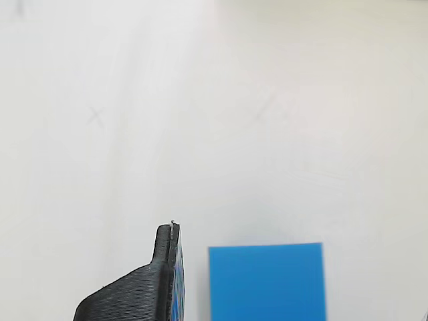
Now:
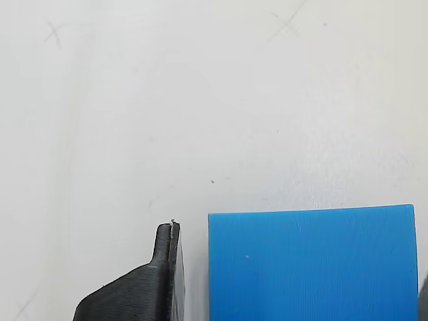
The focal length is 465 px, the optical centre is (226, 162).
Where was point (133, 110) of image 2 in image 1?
[160, 188]
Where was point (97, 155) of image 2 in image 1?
[139, 215]
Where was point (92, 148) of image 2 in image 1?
[135, 211]
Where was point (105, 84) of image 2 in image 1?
[142, 170]
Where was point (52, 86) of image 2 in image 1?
[107, 168]
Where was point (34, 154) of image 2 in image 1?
[97, 212]
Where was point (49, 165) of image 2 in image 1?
[107, 219]
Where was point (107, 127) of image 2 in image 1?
[144, 198]
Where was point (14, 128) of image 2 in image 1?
[82, 194]
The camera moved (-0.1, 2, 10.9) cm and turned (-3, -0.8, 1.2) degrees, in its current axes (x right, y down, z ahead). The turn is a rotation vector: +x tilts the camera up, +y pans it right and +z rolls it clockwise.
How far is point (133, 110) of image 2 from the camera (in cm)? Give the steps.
Same point in image 1: (160, 188)
Lens distortion: small
Without the rotation = (160, 188) rotated by (3, 0.8, -1.2) degrees = (167, 165)
Disparity in y = 165 − 110 = 55 px
Pixels from centre = 165 − 162 = 3 px
Depth = (focal length × move down − pixels from centre × move ahead) ÷ disparity = (465 × 2 − 3 × 10.9) ÷ 55 = (930 − 32.7) ÷ 55 = 897.3 ÷ 55 = 16.3 cm
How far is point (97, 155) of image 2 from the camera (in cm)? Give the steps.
Same point in image 1: (139, 215)
Lens distortion: too large to triangulate
Depth ≈ 15.6 cm
